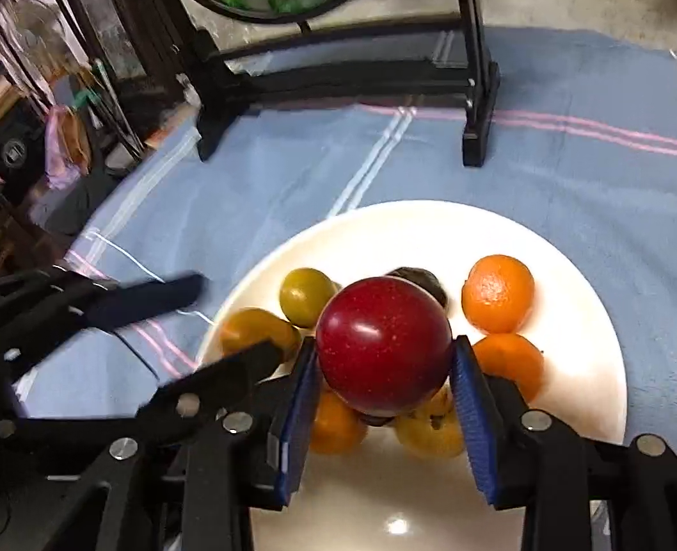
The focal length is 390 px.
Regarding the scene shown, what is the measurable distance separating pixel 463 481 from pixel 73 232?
80.39 inches

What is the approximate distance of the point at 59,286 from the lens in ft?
0.441

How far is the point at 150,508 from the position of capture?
6.6 centimetres

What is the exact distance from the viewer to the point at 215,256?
0.351 m

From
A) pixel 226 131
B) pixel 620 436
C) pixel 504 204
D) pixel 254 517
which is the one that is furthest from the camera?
pixel 226 131

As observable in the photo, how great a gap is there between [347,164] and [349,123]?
6.7cm

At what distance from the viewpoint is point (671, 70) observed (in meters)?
0.260

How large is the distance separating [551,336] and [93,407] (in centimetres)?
38.2

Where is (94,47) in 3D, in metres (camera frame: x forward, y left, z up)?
(1.349, 1.191, 1.016)

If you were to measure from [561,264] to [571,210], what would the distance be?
0.074 metres

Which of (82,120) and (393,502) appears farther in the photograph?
(82,120)

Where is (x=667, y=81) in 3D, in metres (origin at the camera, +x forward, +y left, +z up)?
(0.256, -0.327, 0.193)

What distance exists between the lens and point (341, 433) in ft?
0.649

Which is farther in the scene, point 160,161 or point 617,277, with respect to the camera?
point 160,161

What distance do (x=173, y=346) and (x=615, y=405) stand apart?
0.313m

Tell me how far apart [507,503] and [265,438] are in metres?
0.052

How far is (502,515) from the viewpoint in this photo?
0.533 ft

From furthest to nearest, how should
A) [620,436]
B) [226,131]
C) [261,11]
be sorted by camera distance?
[226,131] → [261,11] → [620,436]

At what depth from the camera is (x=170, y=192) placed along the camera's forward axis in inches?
17.65

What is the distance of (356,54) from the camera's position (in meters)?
0.478

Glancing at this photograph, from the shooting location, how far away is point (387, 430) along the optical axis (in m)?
0.214

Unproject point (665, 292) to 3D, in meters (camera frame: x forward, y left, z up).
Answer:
(0.183, -0.201, -0.015)
